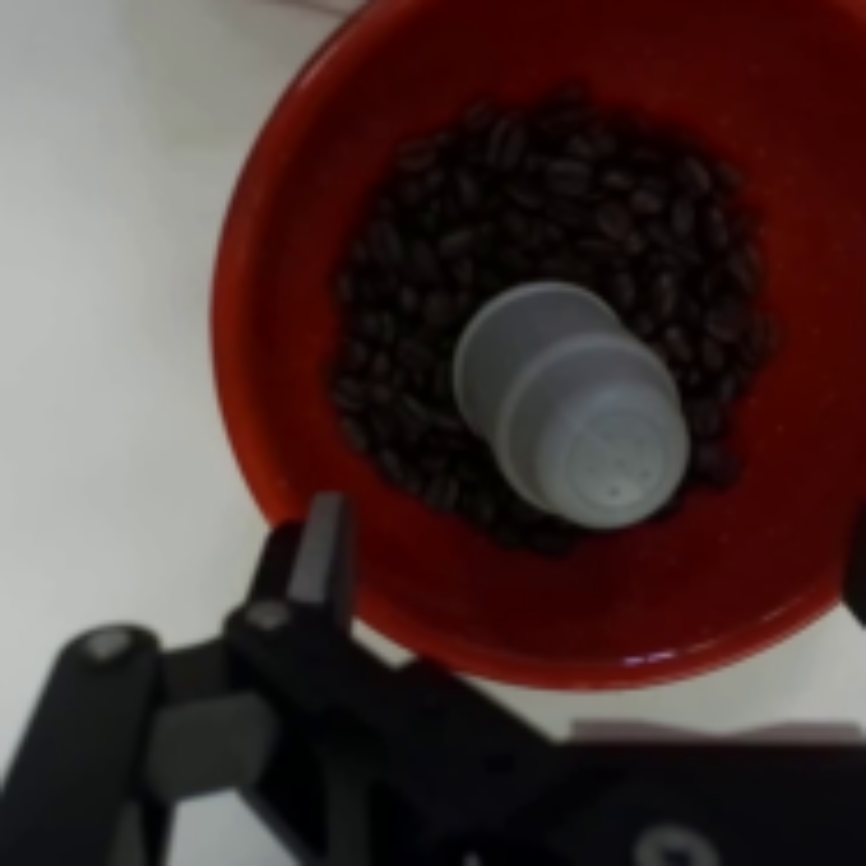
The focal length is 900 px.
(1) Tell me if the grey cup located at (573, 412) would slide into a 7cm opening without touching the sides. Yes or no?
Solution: Yes.
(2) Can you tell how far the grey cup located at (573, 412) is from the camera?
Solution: 16.9cm.
